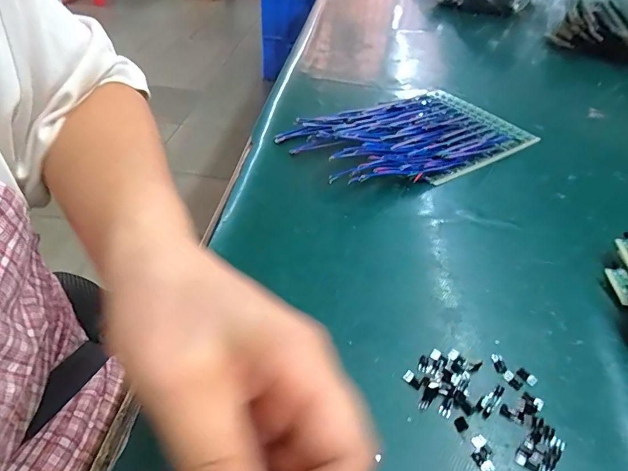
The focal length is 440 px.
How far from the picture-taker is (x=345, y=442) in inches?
5.58

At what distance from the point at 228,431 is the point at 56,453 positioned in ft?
0.616

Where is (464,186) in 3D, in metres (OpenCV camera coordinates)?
(0.158, -0.052, 0.458)

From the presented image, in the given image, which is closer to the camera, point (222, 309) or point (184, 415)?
point (184, 415)

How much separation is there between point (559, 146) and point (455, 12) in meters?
0.705

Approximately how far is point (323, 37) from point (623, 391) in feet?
3.543

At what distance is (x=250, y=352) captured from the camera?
154 mm

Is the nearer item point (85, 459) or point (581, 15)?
point (85, 459)

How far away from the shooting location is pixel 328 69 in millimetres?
1119

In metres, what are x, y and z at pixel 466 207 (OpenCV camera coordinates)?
(0.147, -0.027, 0.418)

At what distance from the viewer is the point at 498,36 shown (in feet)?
3.363

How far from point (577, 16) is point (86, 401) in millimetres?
966

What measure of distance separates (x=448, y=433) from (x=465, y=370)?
45 millimetres

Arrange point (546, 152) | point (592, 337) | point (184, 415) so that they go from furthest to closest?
point (546, 152), point (592, 337), point (184, 415)

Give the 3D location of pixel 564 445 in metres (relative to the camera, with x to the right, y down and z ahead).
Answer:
(0.142, 0.118, 0.246)

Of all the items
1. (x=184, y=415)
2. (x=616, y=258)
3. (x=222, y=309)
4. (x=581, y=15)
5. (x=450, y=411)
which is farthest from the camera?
(x=581, y=15)

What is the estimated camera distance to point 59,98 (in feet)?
0.877

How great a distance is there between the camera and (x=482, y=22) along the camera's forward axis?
1036 millimetres

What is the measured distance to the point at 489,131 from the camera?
0.548m

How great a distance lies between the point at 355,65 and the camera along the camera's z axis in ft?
3.432

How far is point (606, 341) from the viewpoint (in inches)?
12.05

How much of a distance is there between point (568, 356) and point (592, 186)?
0.863 ft

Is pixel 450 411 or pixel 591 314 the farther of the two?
pixel 591 314
